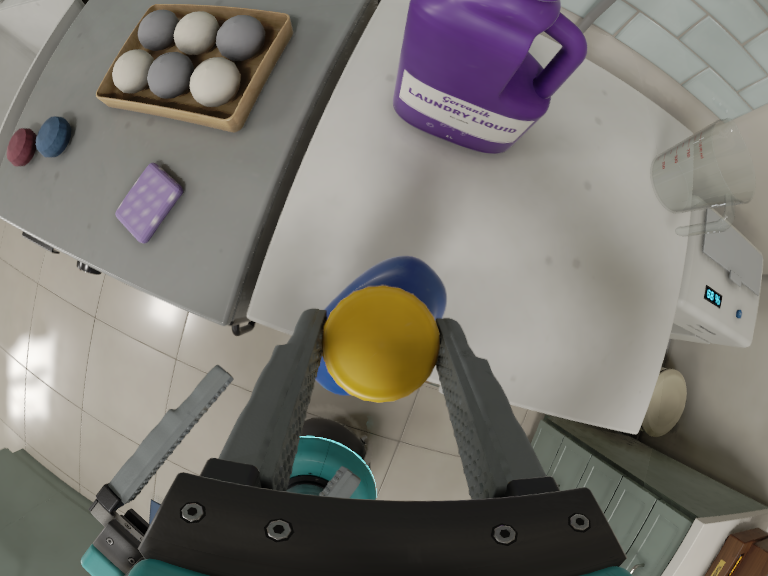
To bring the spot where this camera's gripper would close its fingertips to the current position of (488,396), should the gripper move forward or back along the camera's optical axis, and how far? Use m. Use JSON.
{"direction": "back", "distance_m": 0.062}

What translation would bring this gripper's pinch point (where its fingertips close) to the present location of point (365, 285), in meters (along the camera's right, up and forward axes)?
(-0.008, 0.021, 0.032)

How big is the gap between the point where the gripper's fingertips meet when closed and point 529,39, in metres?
0.242

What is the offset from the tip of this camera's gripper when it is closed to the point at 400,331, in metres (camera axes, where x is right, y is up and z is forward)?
(0.008, 0.002, -0.022)

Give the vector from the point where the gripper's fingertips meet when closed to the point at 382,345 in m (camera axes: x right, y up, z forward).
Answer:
(0.001, -0.004, -0.022)

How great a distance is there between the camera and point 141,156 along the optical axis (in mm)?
401

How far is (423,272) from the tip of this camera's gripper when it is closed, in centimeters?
7.3

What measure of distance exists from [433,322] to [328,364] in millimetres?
46

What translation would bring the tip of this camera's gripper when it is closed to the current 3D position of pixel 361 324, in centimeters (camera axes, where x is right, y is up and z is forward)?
(-0.7, 0.5, -2.2)

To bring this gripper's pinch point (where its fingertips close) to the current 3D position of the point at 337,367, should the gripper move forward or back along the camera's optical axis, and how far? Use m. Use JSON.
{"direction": "back", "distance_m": 0.023}

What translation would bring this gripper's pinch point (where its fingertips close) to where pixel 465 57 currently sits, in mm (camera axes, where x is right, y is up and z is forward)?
(69, 211, 87)

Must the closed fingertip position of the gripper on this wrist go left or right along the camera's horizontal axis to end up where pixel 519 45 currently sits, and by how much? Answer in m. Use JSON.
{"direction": "right", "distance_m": 0.106}

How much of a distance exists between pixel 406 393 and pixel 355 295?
0.149ft

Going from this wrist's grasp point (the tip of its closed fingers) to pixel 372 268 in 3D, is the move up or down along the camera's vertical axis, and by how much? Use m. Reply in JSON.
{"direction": "up", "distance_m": 0.032}

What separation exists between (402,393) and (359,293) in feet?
0.146

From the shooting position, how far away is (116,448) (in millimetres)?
1192

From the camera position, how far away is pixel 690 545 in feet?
1.319

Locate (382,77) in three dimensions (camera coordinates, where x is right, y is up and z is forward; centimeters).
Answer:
(-0.2, 27.7, 42.2)

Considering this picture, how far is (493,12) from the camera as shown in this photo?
20.4 cm

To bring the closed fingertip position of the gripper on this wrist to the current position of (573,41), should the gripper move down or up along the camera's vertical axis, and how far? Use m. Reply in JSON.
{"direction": "up", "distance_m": 0.220}
